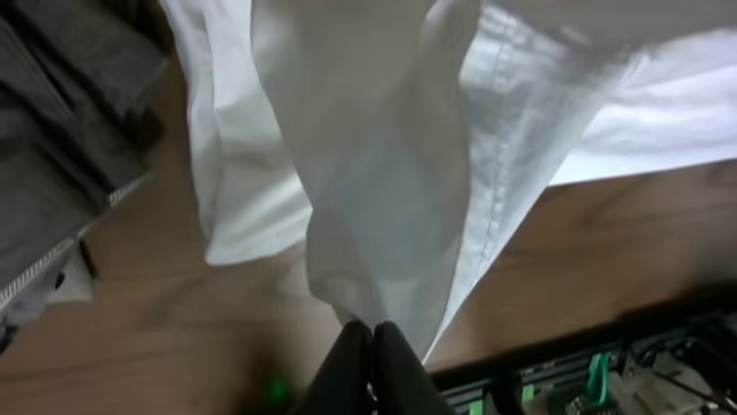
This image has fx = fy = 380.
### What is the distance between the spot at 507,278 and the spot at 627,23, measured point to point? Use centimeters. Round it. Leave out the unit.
23

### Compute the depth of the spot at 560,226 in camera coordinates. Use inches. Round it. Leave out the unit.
14

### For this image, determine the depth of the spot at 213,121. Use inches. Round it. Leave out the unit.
9

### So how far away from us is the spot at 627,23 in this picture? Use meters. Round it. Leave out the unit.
0.27

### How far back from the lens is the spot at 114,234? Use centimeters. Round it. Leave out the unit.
27

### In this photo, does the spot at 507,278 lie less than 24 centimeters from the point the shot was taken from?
no

